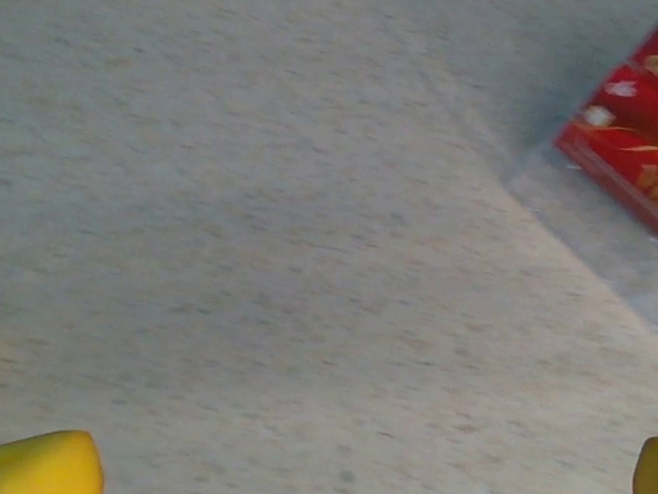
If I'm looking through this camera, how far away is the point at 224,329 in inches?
10.6
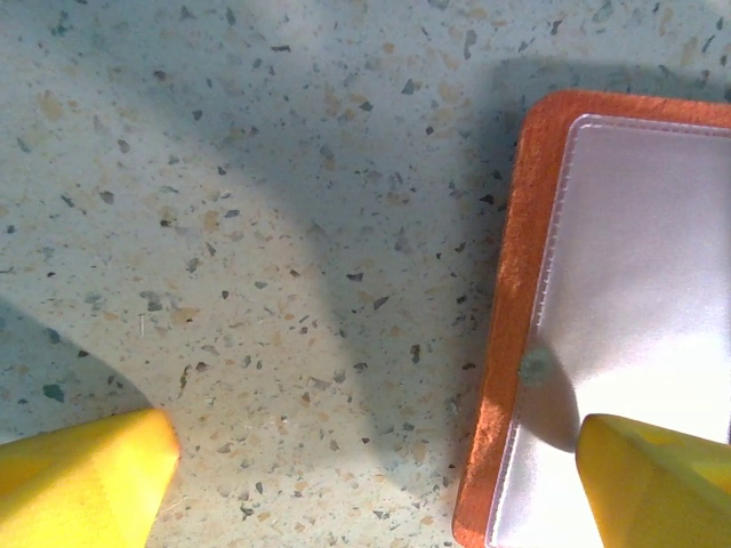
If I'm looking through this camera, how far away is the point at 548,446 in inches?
4.0
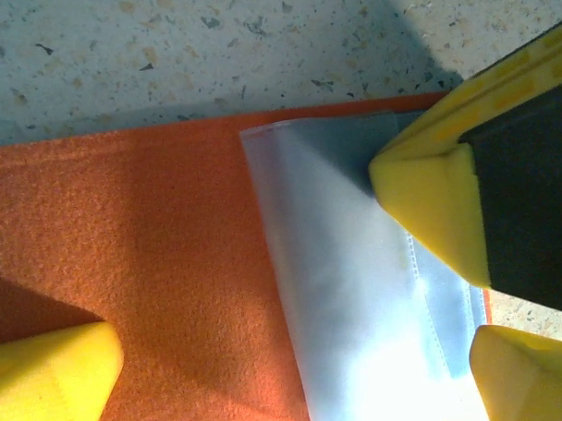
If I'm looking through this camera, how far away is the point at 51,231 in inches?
3.4
